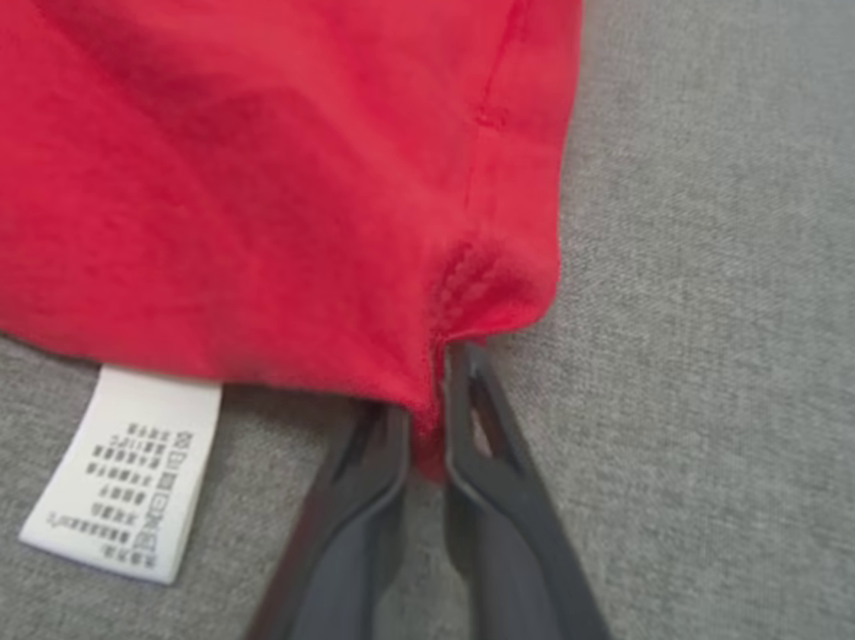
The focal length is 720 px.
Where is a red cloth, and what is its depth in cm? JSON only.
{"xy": [84, 23], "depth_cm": 14.2}
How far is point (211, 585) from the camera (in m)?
0.105
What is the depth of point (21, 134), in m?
0.137
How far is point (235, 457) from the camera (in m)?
0.114
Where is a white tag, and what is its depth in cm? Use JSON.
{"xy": [109, 520], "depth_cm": 10.8}
